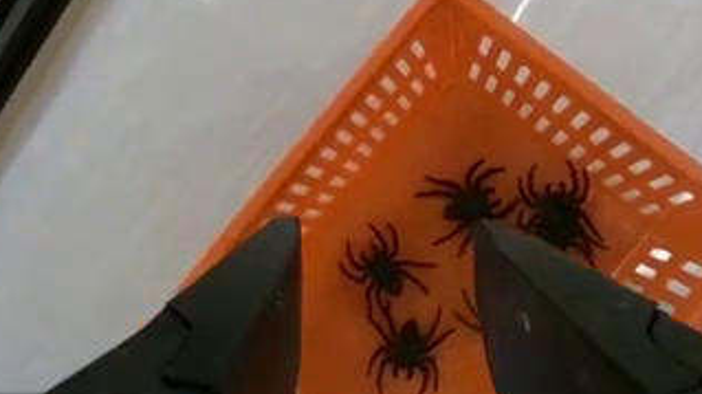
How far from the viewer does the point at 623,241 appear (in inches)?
9.41

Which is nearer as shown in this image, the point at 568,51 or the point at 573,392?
the point at 573,392

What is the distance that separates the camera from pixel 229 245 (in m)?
0.209

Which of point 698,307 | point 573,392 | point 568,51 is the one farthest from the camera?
point 568,51

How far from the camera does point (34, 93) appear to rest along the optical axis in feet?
0.919

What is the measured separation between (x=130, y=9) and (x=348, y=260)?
0.428 feet

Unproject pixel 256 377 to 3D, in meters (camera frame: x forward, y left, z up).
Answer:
(0.072, 0.009, -0.018)

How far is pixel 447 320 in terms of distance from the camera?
0.249m

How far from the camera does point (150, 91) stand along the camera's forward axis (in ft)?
0.892

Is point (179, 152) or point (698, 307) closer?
point (698, 307)

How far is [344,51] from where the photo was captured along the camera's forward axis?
0.260 metres

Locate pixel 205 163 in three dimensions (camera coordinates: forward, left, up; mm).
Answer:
(268, 55, 13)

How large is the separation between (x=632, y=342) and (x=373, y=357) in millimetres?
187

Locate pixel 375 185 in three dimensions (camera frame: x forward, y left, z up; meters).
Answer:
(0.252, -0.008, 0.004)

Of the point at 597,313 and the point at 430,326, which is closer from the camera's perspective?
the point at 597,313

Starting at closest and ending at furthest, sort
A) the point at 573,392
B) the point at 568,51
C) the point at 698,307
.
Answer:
the point at 573,392 < the point at 698,307 < the point at 568,51

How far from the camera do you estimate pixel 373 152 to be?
0.820 ft

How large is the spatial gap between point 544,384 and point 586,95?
0.418 ft

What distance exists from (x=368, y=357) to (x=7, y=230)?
152 mm

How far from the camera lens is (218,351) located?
0.067 metres

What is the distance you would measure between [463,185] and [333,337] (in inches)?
2.74

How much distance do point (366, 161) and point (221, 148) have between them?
2.25 inches

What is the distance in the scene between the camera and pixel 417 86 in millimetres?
240
